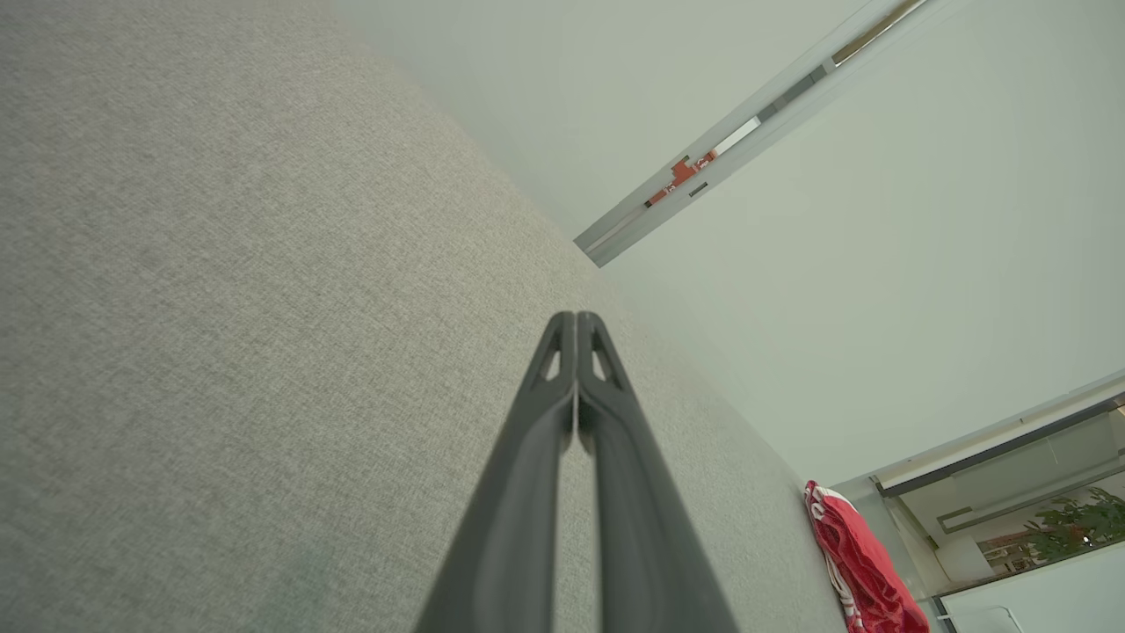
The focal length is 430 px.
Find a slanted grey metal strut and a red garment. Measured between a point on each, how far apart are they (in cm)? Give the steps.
Slanted grey metal strut: at (470, 592), depth ~ 4.9 cm
Red garment: at (881, 607), depth ~ 47.1 cm
Offset across the image ~ 49.3 cm
Depth offset = 47.1 - 4.9 = 42.2 cm
Distance = sqrt(offset across the image**2 + depth offset**2) = sqrt(49.3**2 + 42.2**2) = 64.9 cm
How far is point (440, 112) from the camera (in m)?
0.415
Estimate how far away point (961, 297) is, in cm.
81.1
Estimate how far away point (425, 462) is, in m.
0.200
